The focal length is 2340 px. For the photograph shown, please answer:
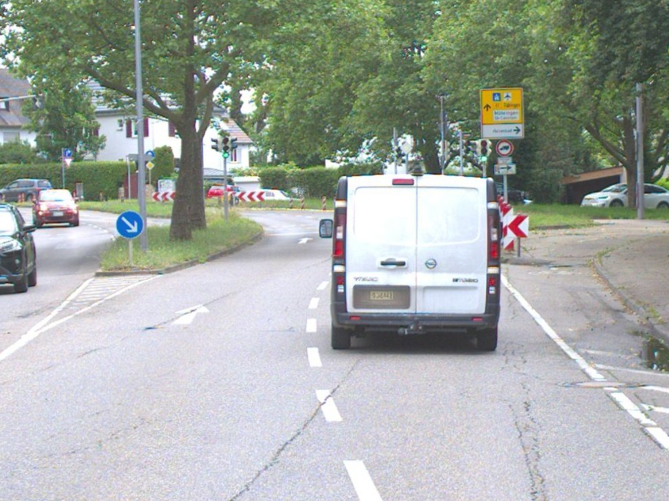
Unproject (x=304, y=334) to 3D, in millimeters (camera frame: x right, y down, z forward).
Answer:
(-368, 1014, 28527)

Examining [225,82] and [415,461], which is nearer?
[415,461]

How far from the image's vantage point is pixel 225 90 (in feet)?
211

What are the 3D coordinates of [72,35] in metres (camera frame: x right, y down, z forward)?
(-6.69, -5.48, 60.02)

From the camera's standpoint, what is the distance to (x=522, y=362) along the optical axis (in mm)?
23938

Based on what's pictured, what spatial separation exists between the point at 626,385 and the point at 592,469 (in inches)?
260

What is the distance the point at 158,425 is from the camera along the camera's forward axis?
17.2 meters

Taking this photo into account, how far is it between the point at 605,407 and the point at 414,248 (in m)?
5.94

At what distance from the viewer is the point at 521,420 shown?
17758 mm

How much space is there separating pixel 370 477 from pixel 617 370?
938cm

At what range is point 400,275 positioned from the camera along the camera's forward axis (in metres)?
24.6

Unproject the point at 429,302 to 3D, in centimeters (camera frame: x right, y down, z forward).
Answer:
(99, 53, 2446)

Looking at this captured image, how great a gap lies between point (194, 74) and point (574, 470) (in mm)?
49828

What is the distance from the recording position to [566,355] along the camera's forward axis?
25.1 m

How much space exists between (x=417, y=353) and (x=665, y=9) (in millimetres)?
10067

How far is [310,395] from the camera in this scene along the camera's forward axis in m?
19.9

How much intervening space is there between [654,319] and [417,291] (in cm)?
820

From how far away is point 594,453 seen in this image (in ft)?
51.1

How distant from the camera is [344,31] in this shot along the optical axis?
6264 cm
